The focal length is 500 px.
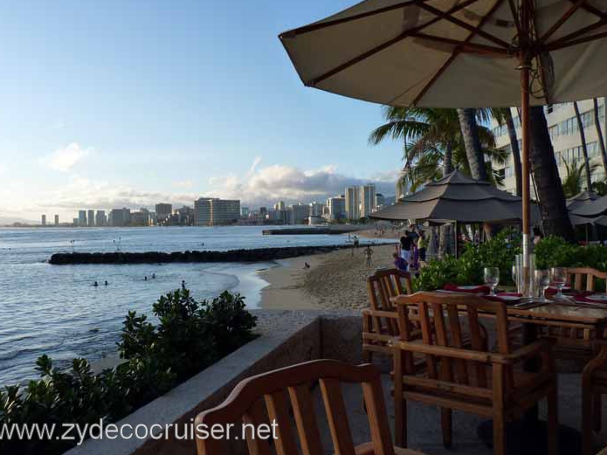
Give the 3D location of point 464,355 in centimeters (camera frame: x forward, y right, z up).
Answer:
(256, 81, -65)

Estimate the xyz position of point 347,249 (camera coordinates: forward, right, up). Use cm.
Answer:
(5659, 490, -245)

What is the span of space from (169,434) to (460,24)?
3.46 m

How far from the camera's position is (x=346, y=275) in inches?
1045

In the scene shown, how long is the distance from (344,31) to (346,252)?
1813 inches

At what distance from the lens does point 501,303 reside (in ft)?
8.29

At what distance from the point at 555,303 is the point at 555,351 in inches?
30.4

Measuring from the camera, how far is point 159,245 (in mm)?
71975

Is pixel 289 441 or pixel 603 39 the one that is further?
pixel 603 39

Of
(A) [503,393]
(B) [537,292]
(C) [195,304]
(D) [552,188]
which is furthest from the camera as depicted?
(D) [552,188]

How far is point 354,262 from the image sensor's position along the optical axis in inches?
1388

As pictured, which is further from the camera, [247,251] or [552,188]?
[247,251]

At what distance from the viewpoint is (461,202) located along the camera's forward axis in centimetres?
725

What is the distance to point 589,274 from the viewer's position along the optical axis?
166 inches

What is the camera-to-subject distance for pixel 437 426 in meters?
3.59

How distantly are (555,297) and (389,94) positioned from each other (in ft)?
6.83

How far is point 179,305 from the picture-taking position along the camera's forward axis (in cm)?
375

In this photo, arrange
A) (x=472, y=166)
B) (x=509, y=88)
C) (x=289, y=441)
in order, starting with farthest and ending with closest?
(x=472, y=166) > (x=509, y=88) > (x=289, y=441)

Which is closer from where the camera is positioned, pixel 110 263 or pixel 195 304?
pixel 195 304

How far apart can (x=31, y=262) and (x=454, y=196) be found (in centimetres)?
4961

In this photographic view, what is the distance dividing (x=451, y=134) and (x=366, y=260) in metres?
15.4

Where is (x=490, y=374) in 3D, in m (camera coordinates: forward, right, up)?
(3.07, 1.13, -0.89)

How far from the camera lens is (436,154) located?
29866mm
